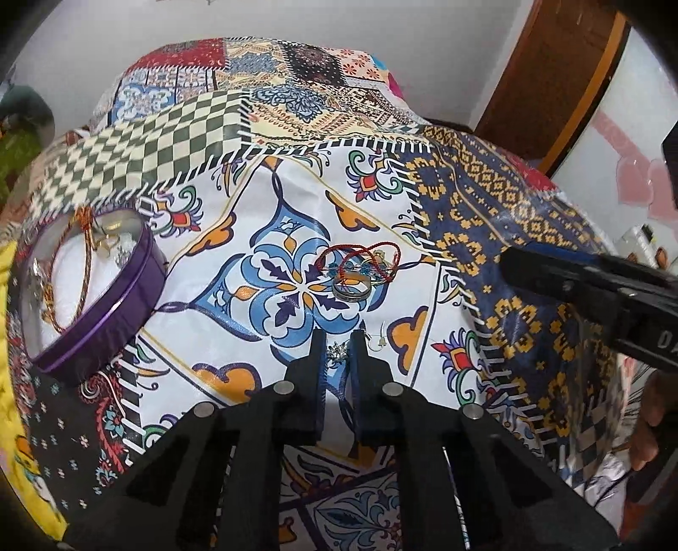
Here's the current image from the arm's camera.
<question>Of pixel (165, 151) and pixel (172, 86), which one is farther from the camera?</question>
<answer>pixel (172, 86)</answer>
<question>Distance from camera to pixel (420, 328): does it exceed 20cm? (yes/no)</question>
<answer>no</answer>
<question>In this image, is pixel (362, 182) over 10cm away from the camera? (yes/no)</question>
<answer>yes</answer>
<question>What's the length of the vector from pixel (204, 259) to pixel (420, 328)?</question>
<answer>12.5cm</answer>
